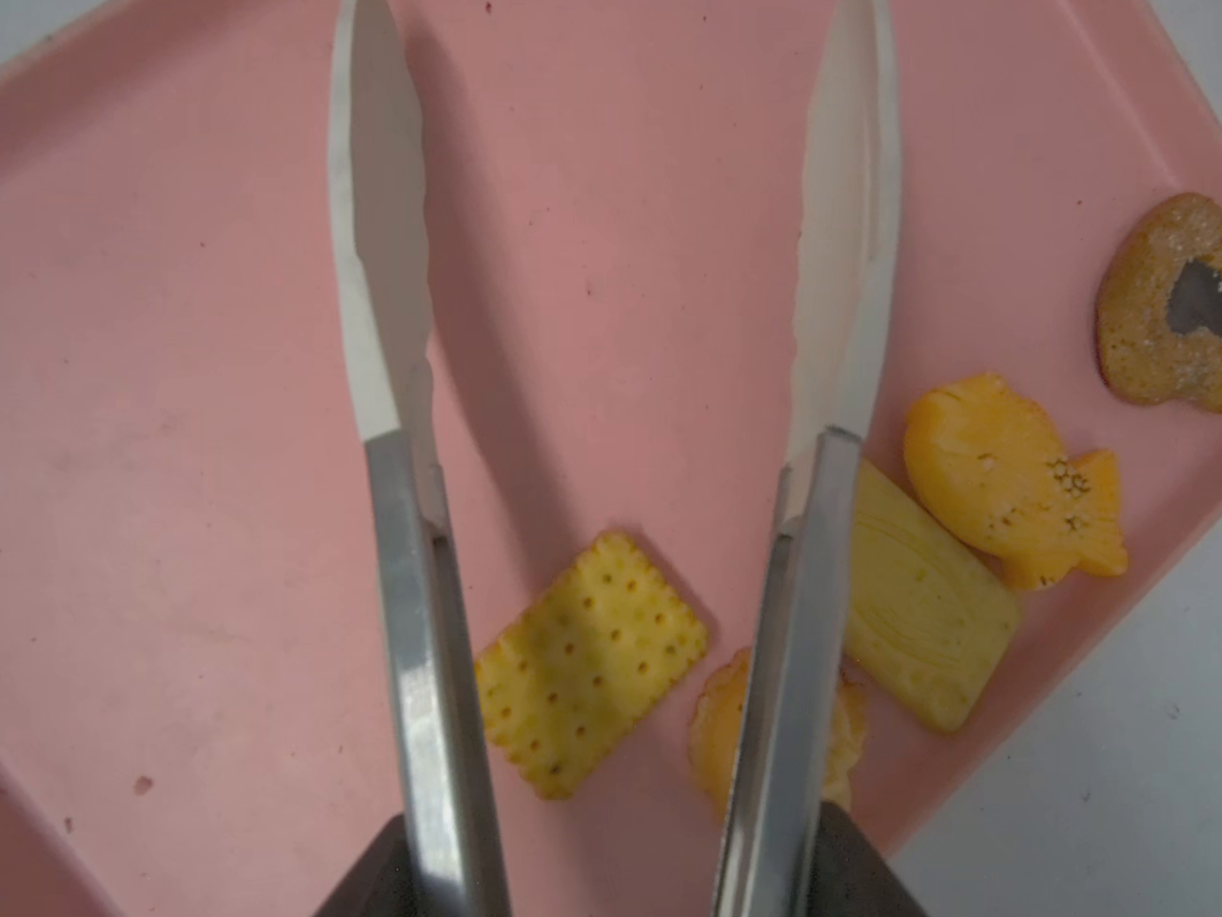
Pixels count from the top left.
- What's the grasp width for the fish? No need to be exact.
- 40 mm
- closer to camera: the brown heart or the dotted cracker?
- the dotted cracker
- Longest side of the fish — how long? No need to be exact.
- 76 mm
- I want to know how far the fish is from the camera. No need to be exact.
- 179 mm
